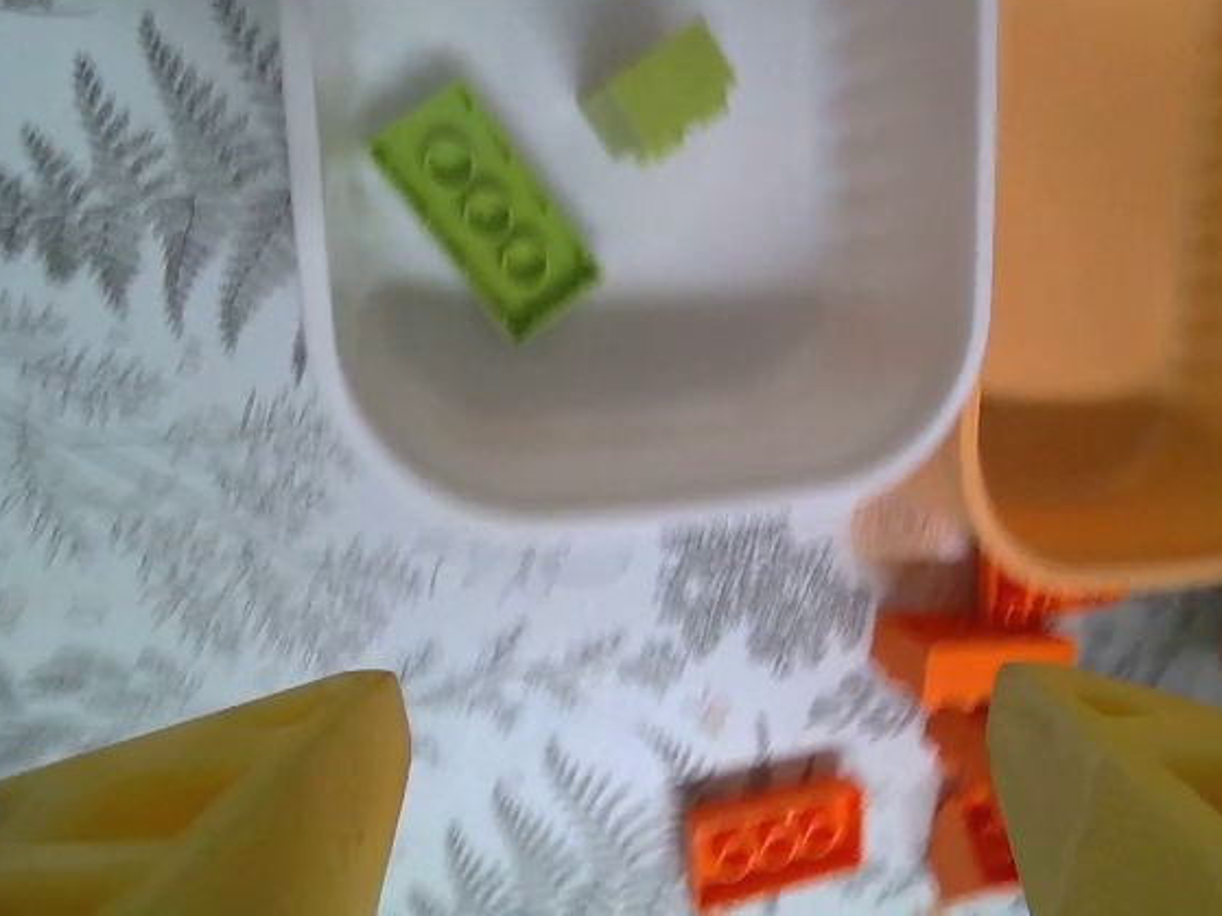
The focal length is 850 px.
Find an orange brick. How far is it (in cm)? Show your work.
Pixel: (941, 654)
Edges: (968, 710), (975, 622)
Size in the image = sqrt((975 - 968)^2 + (710 - 622)^2) = 88 px
Physical size: about 2.9 cm
Depth = focal length * physical size / size in the image = 850 * 2.9 / 88 = 28.0 cm
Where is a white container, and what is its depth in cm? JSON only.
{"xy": [774, 346], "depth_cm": 27.0}
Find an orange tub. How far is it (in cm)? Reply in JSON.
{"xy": [1159, 425], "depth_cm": 33.3}
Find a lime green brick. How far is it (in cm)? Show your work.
Pixel: (449, 160)
Edges: (413, 112), (563, 311)
Size in the image = sqrt((563 - 413)^2 + (311 - 112)^2) = 249 px
Physical size: about 6.4 cm
Depth = focal length * physical size / size in the image = 850 * 6.4 / 249 = 21.8 cm
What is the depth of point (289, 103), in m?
0.167
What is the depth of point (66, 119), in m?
0.203
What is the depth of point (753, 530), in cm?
28.1
